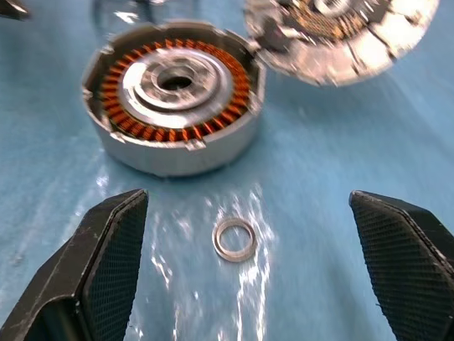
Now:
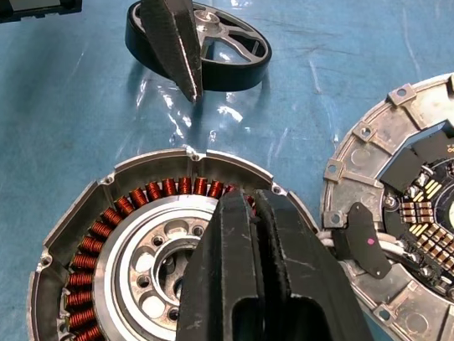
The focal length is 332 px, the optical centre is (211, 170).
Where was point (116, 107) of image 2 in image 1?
[90, 33]
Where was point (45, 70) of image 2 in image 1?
[23, 24]
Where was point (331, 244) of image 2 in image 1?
[259, 47]
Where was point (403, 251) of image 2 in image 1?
[296, 32]
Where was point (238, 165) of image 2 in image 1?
[189, 26]
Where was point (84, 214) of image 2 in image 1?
[99, 73]
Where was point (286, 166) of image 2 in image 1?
hidden
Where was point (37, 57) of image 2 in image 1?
hidden
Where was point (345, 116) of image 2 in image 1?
hidden
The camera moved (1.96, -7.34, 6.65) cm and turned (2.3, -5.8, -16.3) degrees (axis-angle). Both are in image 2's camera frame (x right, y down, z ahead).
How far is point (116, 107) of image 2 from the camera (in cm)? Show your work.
Match in image 1: (90, 33)
Lens distortion: small
Corrected for the turn = (90, 33) rotated by (-2.3, 5.8, 16.3) degrees = (167, 29)
Shift in y = 29 - 107 = -78 px
Pixels from centre = 29 - 170 = -141 px
Depth = (focal length · move down - pixels from centre · move ahead) / shift = (332 · (-7.34) - (-141) · 6.65) / (-78) = (-2436.88 - (-937.65)) / (-78) = -1499.23 / (-78) = 19.2 cm
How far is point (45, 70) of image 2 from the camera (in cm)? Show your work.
Match in image 1: (23, 24)
Lens distortion: small
Corrected for the turn = (23, 24) rotated by (-2.3, 5.8, 16.3) degrees = (110, 6)
Shift in x = 110 - 45 = 65 px
Pixels from centre = 110 - 211 = -101 px
Depth = (focal length · move right - pixels from centre · move ahead) / shift = (332 · 1.96 - (-101) · 6.65) / 65 = (650.72 - (-671.65)) / 65 = 1322.37 / 65 = 20.3 cm
